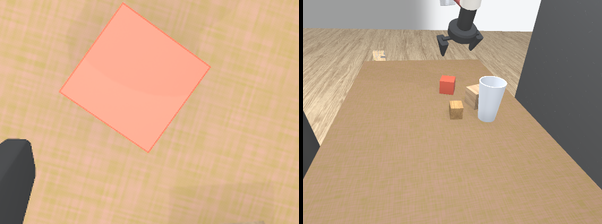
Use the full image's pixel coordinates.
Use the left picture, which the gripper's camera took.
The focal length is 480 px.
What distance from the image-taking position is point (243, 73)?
266 millimetres

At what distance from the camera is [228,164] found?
0.274m

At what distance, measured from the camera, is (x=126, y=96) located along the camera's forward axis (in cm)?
21.7

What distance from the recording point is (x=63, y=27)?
260 millimetres

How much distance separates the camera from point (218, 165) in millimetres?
274
